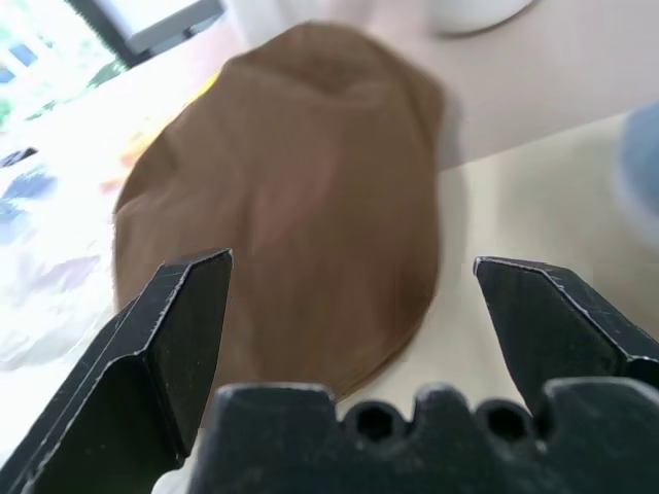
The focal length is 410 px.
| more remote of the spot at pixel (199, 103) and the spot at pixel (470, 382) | The spot at pixel (199, 103). |
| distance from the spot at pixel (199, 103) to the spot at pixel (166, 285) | 21 centimetres. |
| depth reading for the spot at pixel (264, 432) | 5 centimetres. |
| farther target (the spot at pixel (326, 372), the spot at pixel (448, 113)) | The spot at pixel (448, 113). |
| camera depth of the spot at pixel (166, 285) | 7 centimetres. |
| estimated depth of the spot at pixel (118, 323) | 6 centimetres. |
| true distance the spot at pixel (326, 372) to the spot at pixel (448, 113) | 16 centimetres. |
